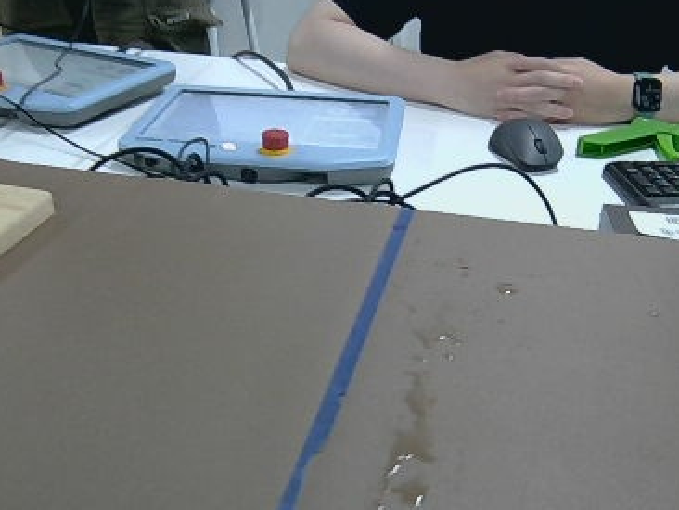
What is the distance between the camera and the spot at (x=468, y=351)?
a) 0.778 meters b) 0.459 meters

b

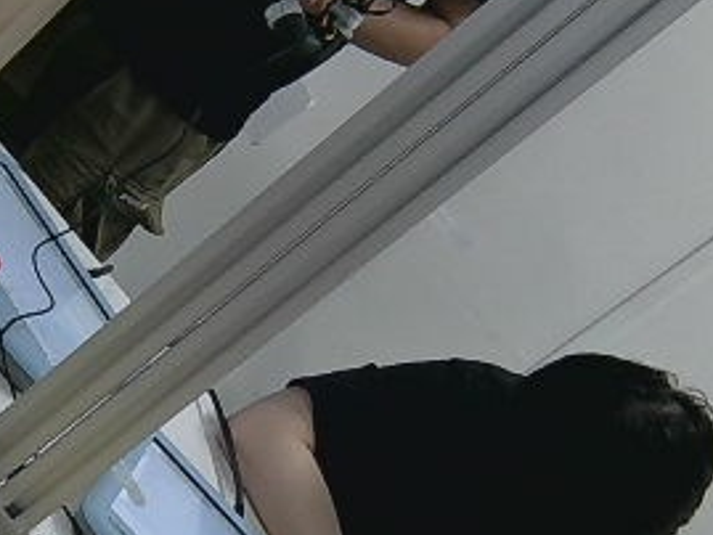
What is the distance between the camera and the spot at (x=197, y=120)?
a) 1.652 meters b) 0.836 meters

a

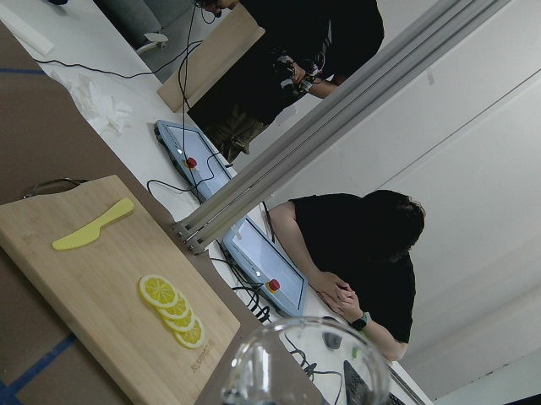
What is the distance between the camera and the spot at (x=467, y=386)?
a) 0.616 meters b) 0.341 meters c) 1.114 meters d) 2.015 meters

d

